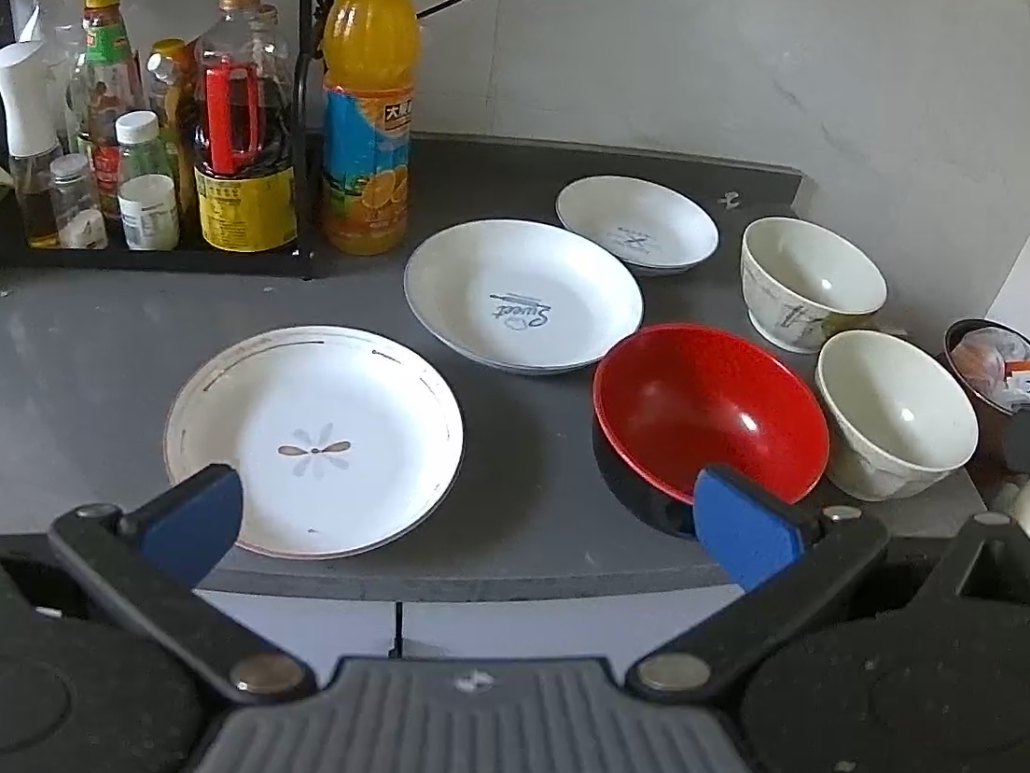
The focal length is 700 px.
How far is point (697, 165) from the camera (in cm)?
82.2
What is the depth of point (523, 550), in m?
0.44
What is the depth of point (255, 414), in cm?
49.6
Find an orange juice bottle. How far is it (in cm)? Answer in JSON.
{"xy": [372, 41], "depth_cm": 54.1}
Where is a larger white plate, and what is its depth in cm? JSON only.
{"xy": [341, 429], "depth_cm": 49.5}
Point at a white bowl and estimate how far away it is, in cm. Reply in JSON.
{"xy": [900, 416], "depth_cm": 52.0}
